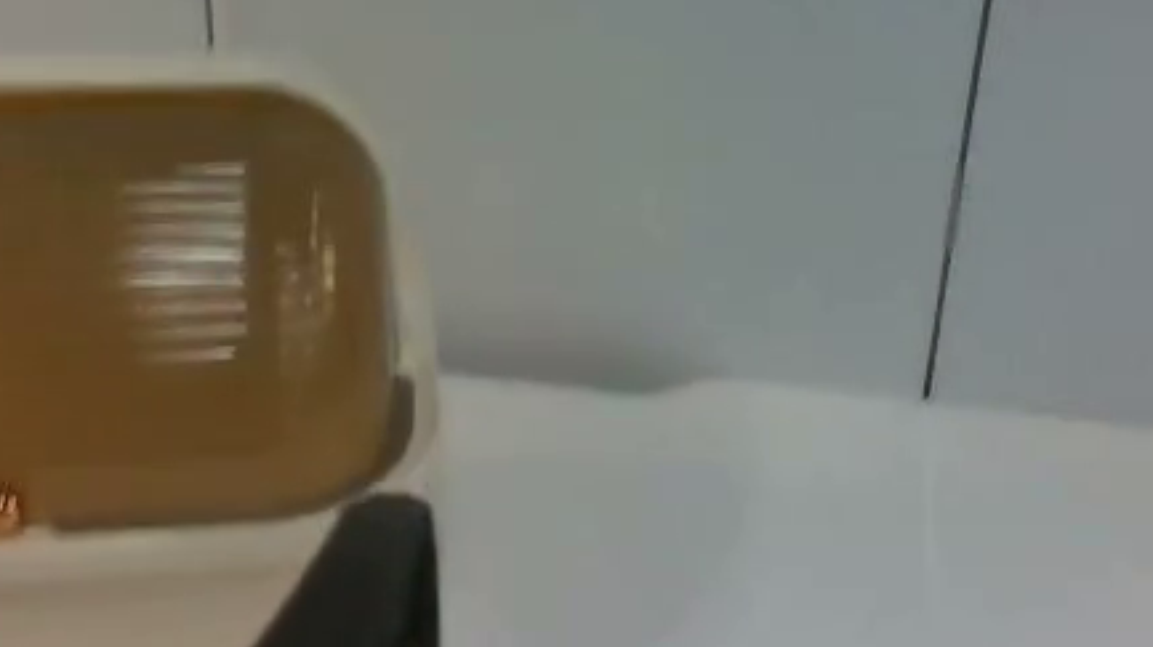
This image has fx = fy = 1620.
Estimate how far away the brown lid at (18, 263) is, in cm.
58.9
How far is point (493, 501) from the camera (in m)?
0.81
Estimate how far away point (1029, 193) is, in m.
0.83
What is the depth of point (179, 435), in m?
0.58
